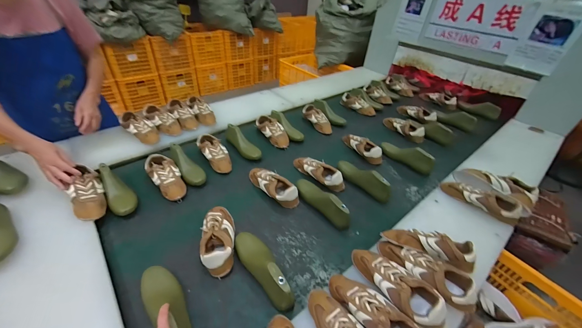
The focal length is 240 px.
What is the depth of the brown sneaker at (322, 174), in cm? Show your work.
Edge pixels: (295, 158), (344, 188)
Real size across the line of sight ≈ 22.6 cm
Size in pixels = sqrt((344 - 295)^2 + (188 - 158)^2) = 57 px
Distance = focal length * real size / size in pixels = 240 * 22.6 / 57 = 95.2 cm
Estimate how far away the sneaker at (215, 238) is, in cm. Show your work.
Edge pixels: (219, 206), (215, 277)
Real size across the line of sight ≈ 20.9 cm
Size in pixels = sqrt((219 - 215)^2 + (277 - 206)^2) = 71 px
Distance = focal length * real size / size in pixels = 240 * 20.9 / 71 = 70.6 cm
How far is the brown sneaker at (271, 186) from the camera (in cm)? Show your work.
Edge pixels: (252, 169), (299, 203)
Real size across the line of sight ≈ 21.1 cm
Size in pixels = sqrt((299 - 252)^2 + (203 - 169)^2) = 58 px
Distance = focal length * real size / size in pixels = 240 * 21.1 / 58 = 87.3 cm
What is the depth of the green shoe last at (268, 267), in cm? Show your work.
Edge pixels: (238, 233), (293, 307)
Real size across the line of sight ≈ 24.5 cm
Size in pixels = sqrt((293 - 238)^2 + (307 - 233)^2) = 92 px
Distance = focal length * real size / size in pixels = 240 * 24.5 / 92 = 63.9 cm
